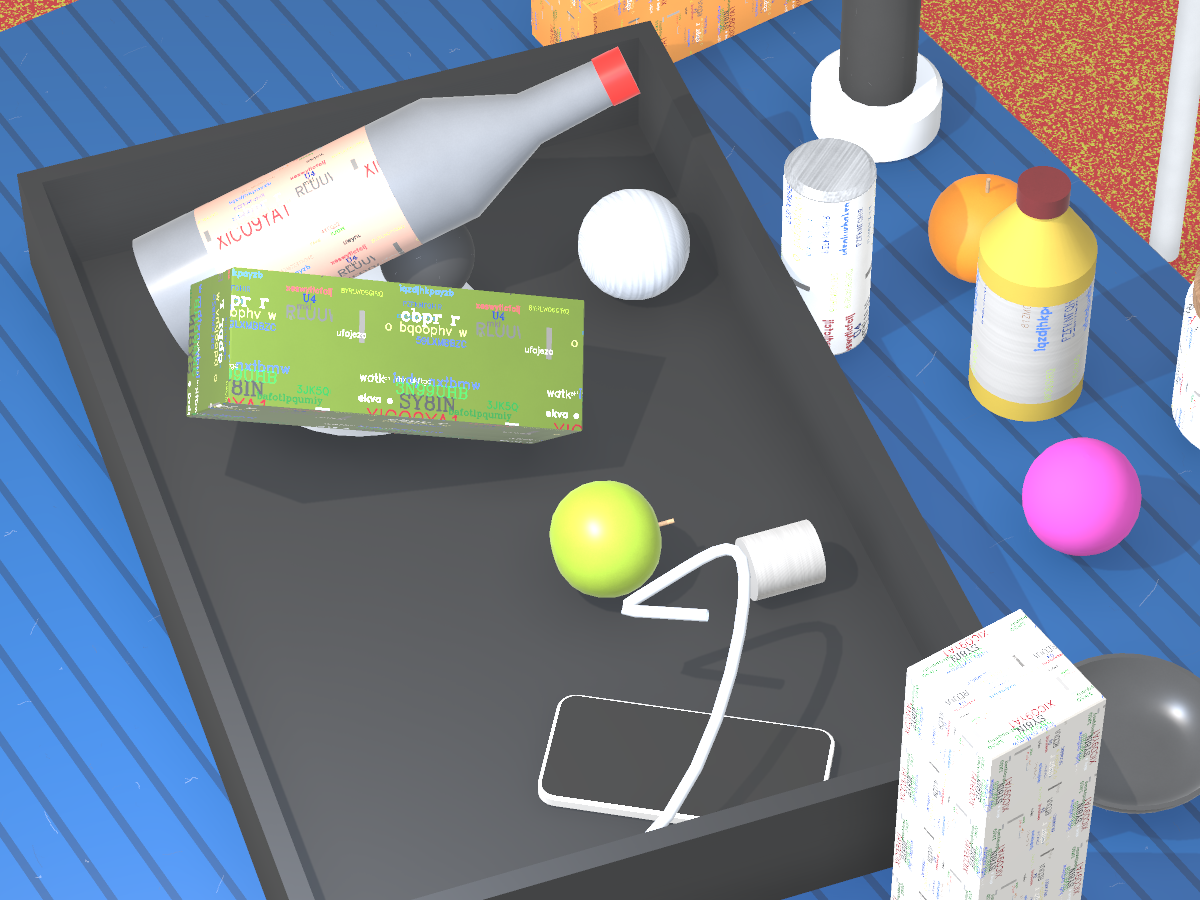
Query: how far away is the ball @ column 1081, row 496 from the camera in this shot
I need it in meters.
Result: 2.3 meters
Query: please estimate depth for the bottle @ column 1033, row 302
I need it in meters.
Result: 2.3 meters
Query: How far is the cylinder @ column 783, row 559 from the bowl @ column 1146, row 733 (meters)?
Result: 0.2 meters
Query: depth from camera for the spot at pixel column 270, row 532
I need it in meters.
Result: 2.3 meters
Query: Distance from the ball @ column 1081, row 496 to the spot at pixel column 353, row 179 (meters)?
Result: 0.4 meters
